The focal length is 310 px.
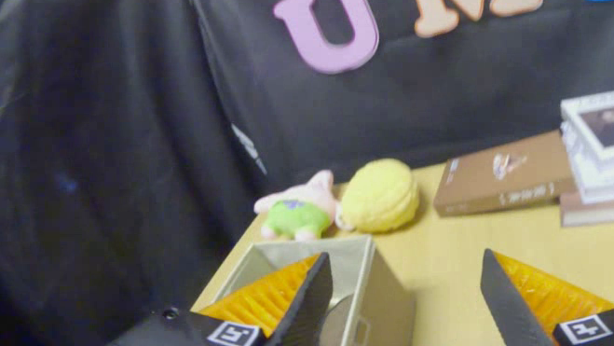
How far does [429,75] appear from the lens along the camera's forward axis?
79.0cm

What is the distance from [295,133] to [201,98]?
366 millimetres

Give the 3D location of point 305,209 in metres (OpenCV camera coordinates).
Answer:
(-0.006, 0.086, 0.639)

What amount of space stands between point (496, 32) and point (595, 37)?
308 millimetres

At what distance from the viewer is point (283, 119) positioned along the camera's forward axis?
1067 millimetres

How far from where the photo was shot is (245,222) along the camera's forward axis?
1.084m

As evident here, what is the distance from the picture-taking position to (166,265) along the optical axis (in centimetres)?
78.1

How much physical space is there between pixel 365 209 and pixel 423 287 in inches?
7.81

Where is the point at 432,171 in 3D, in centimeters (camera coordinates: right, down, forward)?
(31.8, -0.2, 73.1)

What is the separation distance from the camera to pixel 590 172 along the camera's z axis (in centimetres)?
33.9

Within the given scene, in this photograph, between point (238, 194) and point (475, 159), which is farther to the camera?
point (238, 194)

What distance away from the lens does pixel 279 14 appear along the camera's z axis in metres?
0.892

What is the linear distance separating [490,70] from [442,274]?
0.657m

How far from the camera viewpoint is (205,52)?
100.8 centimetres

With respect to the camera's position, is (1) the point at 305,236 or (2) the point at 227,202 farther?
(2) the point at 227,202

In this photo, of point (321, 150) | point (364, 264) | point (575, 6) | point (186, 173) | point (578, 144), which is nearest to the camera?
point (364, 264)

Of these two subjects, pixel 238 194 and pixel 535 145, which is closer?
pixel 535 145

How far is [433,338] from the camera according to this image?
0.336 meters

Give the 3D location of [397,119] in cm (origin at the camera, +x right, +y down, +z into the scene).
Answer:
(27.7, -18.9, 90.4)

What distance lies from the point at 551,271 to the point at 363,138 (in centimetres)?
75.1

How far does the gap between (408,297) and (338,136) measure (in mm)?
714

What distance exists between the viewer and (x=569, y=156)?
400 millimetres

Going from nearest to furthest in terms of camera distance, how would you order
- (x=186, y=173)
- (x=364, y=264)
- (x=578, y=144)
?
(x=364, y=264), (x=578, y=144), (x=186, y=173)
